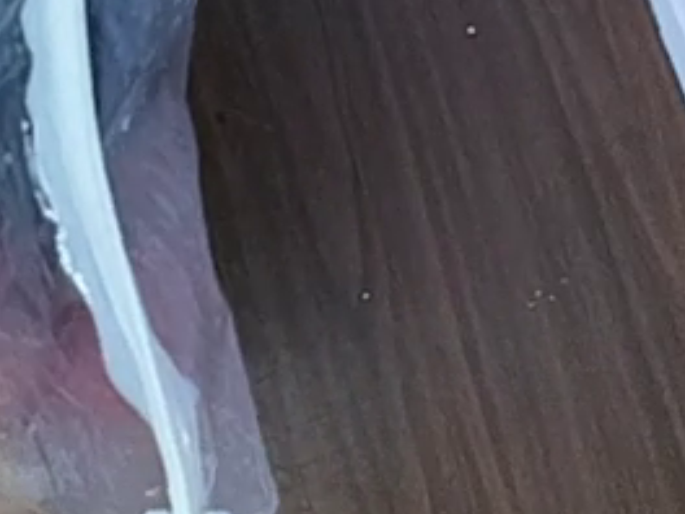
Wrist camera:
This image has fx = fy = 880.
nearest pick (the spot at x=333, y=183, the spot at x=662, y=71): the spot at x=333, y=183
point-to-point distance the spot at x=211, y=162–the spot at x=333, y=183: 5.8 centimeters
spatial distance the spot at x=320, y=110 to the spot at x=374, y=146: 3.1 centimeters
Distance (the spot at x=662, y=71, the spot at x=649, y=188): 7.7 centimeters
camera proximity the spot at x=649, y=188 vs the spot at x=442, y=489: the spot at x=442, y=489
